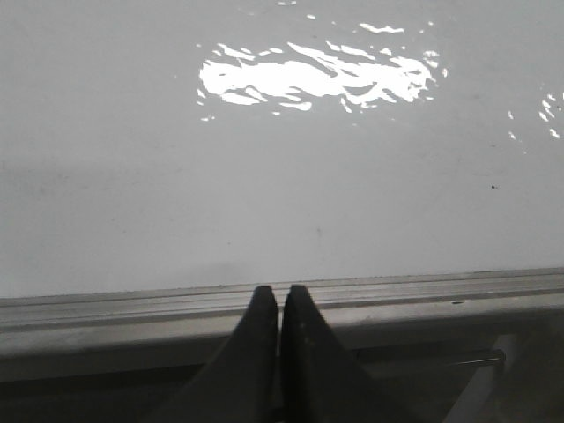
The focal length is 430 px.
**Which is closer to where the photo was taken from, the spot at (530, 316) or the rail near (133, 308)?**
The nearer one is the rail near (133, 308).

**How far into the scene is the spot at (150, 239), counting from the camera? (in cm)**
16.3 centimeters from the camera.

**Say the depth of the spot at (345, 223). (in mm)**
Close to 179 millimeters.

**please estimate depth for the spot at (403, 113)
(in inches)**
Its depth is about 7.6 inches.

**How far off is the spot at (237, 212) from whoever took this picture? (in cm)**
About 17.1 centimeters.

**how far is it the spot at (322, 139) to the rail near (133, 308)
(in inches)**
It's about 3.9 inches.

